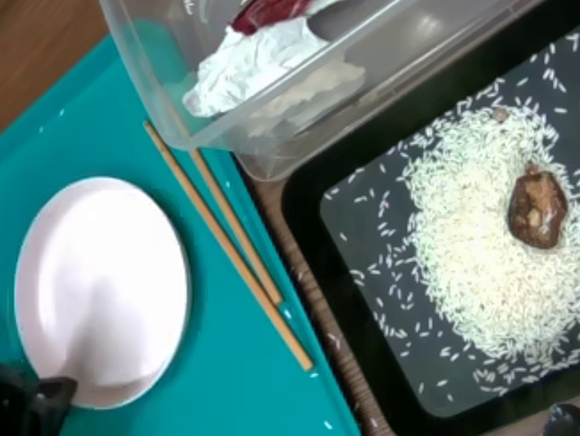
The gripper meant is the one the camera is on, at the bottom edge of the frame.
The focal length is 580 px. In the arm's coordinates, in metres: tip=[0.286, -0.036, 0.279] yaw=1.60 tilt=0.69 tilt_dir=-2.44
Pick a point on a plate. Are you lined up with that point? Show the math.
Plate: pixel (100, 296)
Spot straight below the gripper: (475, 319)
Offset right in the image: about -0.298 m
Offset up in the image: about 0.008 m
Image right, in the arm's axes = (cos(yaw), sin(yaw)) = (cos(1.60), sin(1.60)) = (-0.029, 1.000)
Image up, in the arm's axes = (-sin(yaw), cos(yaw)) = (-1.000, -0.029)
Move = offset right * image right + offset up * image up = -0.298 * (-0.029, 1.000) + 0.008 * (-1.000, -0.029) = (0.001, -0.298) m
Target = tip + move = (0.286, -0.036) + (0.001, -0.298) = (0.287, -0.334) m
Distance to move = sqrt(0.001^2 + (-0.298)^2) = 0.298 m
Lined up (within 0.02 m)? 0.298 >= 0.02, so no
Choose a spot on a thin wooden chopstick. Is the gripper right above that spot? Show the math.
Thin wooden chopstick: pixel (171, 164)
Spot straight below the gripper: (475, 319)
Offset right in the image: about -0.227 m
Offset up in the image: about 0.114 m
Image right, in the arm's axes = (cos(yaw), sin(yaw)) = (cos(1.60), sin(1.60)) = (-0.029, 1.000)
Image up, in the arm's axes = (-sin(yaw), cos(yaw)) = (-1.000, -0.029)
Move = offset right * image right + offset up * image up = -0.227 * (-0.029, 1.000) + 0.114 * (-1.000, -0.029) = (-0.107, -0.230) m
Target = tip + move = (0.286, -0.036) + (-0.107, -0.230) = (0.179, -0.266) m
Distance to move = sqrt((-0.107)^2 + (-0.230)^2) = 0.254 m
Lined up (within 0.02 m)? 0.254 >= 0.02, so no
